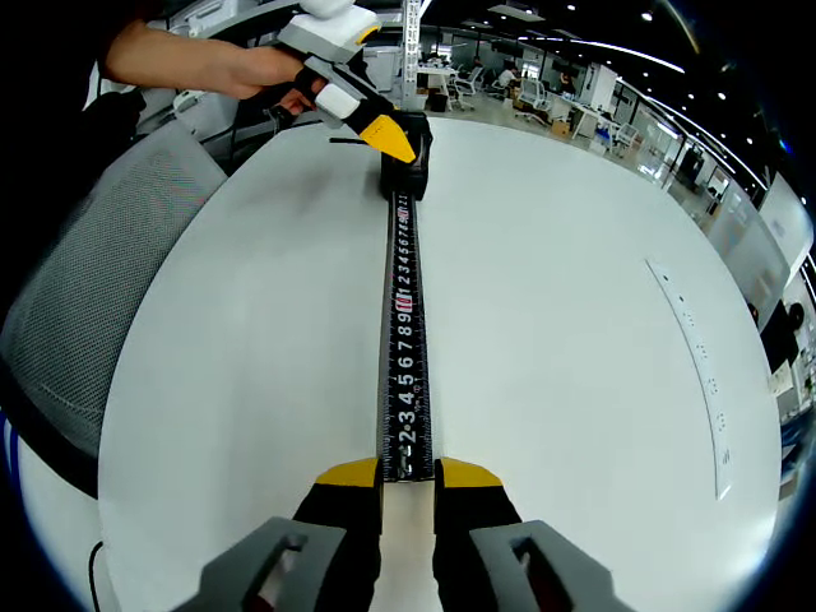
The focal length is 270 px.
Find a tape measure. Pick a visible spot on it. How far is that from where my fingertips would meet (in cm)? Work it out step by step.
Where the fingertips would meet: at (418, 448), depth ≈ 12.5 cm
Tape measure: at (406, 451), depth ≈ 11.3 cm
Ahead = object depth - fingertip depth = 11.3 - 12.5 = -1.2 cm
Right of the fingertips ≈ -0.6 cm
Down from the fingertips ≈ -0.4 cm
Total distance = sqrt(ahead^2 + right^2 + down^2) = sqrt((-1.2)^2 + (-0.6)^2 + (-0.4)^2) = 1.4 cm
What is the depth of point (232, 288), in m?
0.185
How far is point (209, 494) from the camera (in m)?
0.108
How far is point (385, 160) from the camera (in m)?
0.226
